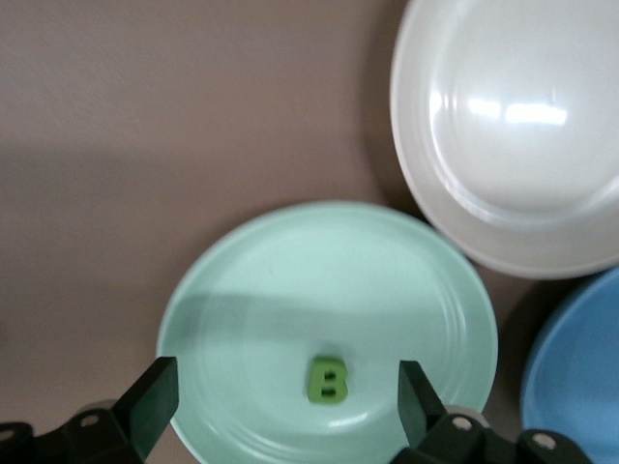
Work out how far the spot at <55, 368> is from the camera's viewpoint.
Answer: 233 millimetres
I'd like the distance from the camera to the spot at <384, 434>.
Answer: 251 millimetres
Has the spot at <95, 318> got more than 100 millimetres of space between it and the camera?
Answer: Yes
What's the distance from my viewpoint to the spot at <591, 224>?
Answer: 219 millimetres
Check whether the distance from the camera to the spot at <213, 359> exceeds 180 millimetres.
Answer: Yes
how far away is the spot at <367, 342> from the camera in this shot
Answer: 236 millimetres
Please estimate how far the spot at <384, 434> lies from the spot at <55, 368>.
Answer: 217 millimetres
